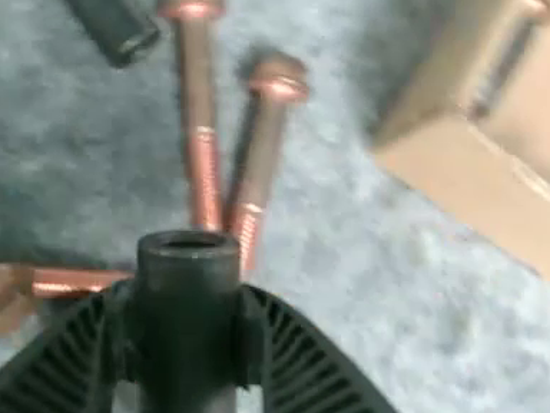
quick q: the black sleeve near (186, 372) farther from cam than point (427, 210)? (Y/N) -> N
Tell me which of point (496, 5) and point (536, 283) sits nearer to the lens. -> point (496, 5)
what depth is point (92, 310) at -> roughly 0.110 m
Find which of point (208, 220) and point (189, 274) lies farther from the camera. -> point (208, 220)
